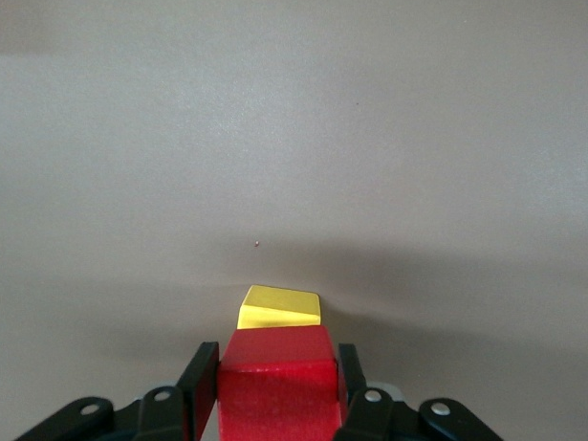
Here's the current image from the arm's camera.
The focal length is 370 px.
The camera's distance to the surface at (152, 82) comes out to 10 in.
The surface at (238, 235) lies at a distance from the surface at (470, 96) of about 8 in.
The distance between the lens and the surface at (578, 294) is 11 in.
